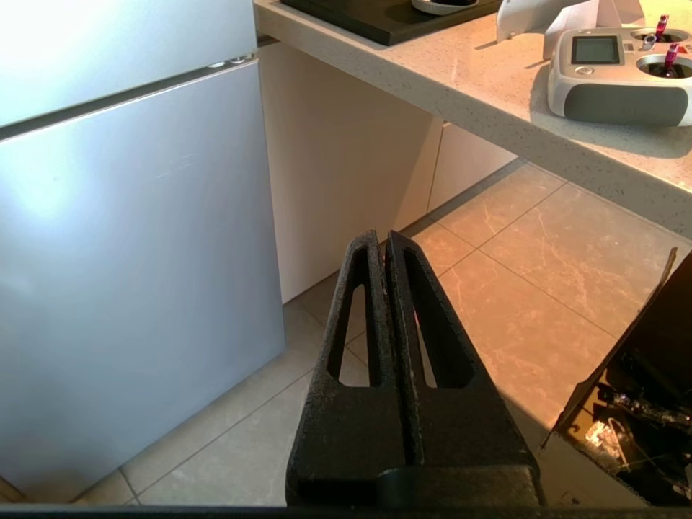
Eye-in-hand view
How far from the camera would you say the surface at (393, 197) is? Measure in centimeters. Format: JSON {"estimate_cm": 132.1}
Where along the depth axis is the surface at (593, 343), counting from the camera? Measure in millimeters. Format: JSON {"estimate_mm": 1288}
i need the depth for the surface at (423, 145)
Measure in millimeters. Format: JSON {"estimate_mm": 1280}
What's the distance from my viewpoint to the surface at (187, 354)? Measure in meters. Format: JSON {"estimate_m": 0.955}
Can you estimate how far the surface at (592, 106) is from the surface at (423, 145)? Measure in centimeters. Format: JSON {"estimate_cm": 84.7}
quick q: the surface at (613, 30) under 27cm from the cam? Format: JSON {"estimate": false}
